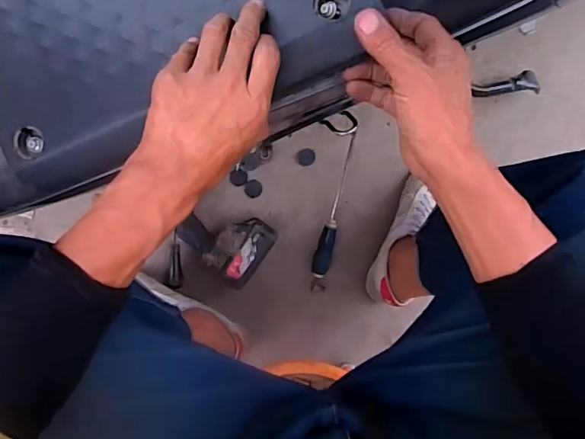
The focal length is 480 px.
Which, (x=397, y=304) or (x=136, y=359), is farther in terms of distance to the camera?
(x=397, y=304)

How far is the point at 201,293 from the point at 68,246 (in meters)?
0.46

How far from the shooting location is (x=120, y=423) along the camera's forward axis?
0.42 metres

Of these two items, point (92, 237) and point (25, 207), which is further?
point (25, 207)

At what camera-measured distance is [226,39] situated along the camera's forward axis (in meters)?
0.38

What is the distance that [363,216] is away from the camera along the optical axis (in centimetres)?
81.4

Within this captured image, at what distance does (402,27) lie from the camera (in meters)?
0.41

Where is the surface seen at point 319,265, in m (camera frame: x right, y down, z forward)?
(0.046, 0.078, 0.809)

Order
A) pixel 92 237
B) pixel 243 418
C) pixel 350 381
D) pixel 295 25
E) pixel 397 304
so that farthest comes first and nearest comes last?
pixel 397 304 → pixel 350 381 → pixel 243 418 → pixel 295 25 → pixel 92 237

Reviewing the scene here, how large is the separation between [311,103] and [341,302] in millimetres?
408

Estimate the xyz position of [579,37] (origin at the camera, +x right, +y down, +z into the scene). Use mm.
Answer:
(509, -322, 844)

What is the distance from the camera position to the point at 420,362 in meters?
0.48

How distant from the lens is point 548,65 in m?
0.85

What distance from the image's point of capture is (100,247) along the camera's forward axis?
0.35 meters

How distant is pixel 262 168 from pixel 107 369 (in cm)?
46.7

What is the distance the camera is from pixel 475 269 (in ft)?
1.22

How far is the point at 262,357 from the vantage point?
0.80 meters

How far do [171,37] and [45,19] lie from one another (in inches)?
4.79

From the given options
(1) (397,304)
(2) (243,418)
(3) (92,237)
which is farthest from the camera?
(1) (397,304)

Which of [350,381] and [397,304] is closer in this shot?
[350,381]

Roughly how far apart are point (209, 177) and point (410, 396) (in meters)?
0.30

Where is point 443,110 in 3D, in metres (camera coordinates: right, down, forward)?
(0.110, -0.079, 0.347)

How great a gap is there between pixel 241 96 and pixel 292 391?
0.29 meters
